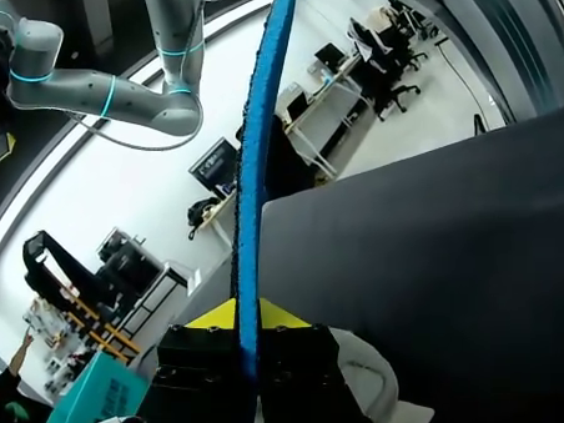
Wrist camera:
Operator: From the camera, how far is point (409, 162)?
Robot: 0.38 meters.
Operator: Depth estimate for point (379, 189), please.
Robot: 0.40 meters.
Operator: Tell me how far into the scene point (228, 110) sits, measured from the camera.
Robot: 3.22 meters.
